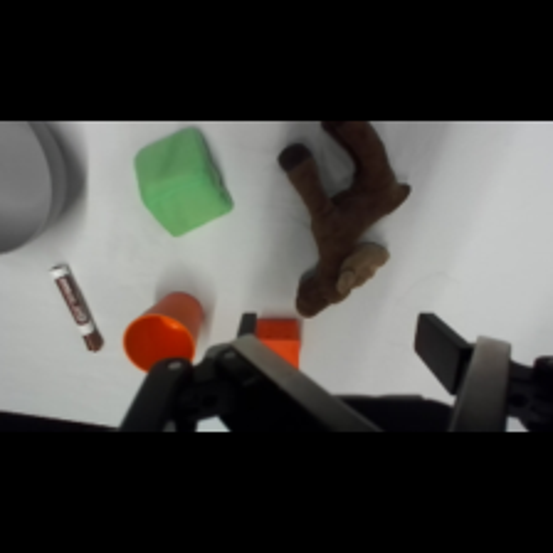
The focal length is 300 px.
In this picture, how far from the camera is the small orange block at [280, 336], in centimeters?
~36.6 centimeters
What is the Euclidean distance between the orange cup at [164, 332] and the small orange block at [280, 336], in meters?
~0.150 meters
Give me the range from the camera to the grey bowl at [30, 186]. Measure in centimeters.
~33.8 centimeters
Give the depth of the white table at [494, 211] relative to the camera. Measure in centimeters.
~36.0 centimeters
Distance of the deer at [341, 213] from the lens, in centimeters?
~30.7 centimeters
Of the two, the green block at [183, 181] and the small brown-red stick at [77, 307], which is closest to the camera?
the green block
